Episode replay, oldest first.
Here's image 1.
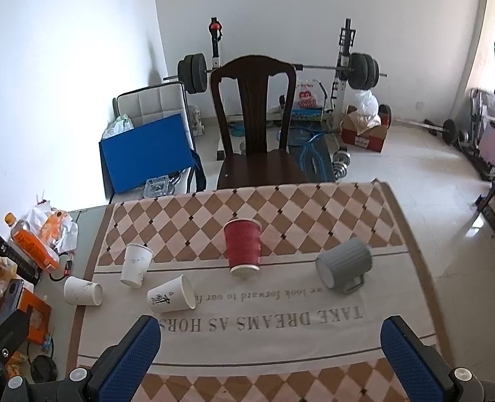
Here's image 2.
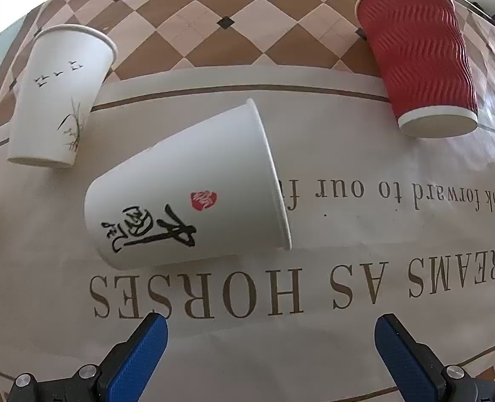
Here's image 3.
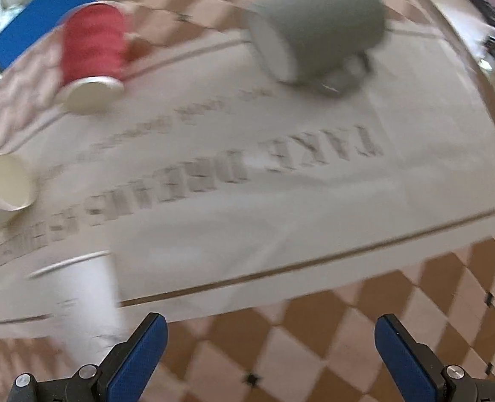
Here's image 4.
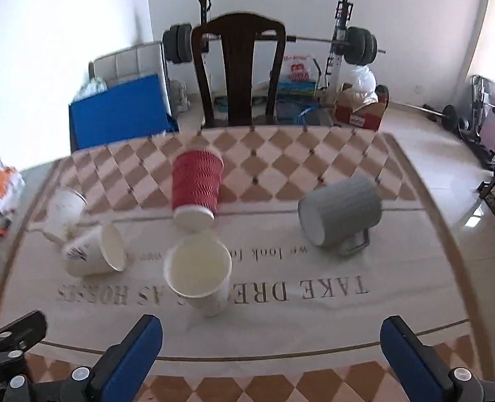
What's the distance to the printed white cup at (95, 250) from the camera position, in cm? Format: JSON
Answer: {"result_cm": 32.4}
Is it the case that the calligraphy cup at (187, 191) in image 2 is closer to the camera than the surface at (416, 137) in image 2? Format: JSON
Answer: {"result": true}
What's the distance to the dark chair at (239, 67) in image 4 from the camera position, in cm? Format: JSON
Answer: {"result_cm": 113.6}
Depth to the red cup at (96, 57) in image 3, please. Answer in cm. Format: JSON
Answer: {"result_cm": 19.4}
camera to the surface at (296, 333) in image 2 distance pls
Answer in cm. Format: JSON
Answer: {"result_cm": 15.0}
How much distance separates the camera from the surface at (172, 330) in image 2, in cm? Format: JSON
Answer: {"result_cm": 14.9}
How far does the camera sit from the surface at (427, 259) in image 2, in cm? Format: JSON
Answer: {"result_cm": 16.0}
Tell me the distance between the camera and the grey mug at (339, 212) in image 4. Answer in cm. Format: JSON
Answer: {"result_cm": 33.8}
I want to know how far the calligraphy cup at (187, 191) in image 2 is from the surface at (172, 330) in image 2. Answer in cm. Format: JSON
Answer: {"result_cm": 10.2}
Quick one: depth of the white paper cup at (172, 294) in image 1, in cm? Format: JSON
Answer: {"result_cm": 50.1}
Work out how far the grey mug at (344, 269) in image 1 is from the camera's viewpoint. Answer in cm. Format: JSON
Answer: {"result_cm": 50.1}
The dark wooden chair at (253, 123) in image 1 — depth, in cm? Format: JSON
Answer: {"result_cm": 137.1}
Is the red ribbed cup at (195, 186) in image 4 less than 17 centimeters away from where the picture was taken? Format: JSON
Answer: {"result": false}
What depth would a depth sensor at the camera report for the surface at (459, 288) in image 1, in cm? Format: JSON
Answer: {"result_cm": 116.2}
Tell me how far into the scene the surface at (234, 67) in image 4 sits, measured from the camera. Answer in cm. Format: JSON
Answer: {"result_cm": 113.3}
